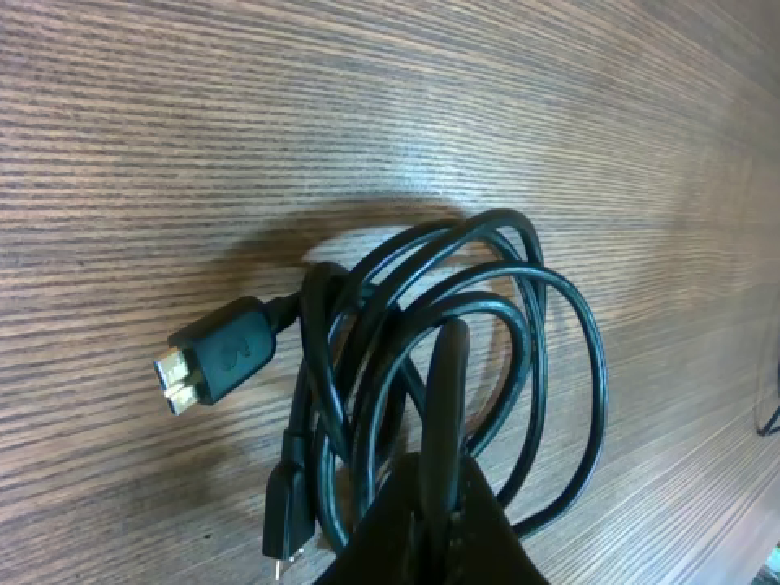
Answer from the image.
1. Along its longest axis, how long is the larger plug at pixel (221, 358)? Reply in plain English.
Based on the photo, the length of the larger plug at pixel (221, 358) is estimated at 2.6 centimetres.
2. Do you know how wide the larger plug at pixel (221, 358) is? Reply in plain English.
Edge to edge, the larger plug at pixel (221, 358) spans 1.6 centimetres.
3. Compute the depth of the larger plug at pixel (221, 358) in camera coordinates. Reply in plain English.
By my estimate, the larger plug at pixel (221, 358) is 11.0 centimetres from the camera.
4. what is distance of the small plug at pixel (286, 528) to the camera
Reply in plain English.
The small plug at pixel (286, 528) is at a depth of 12.5 centimetres.
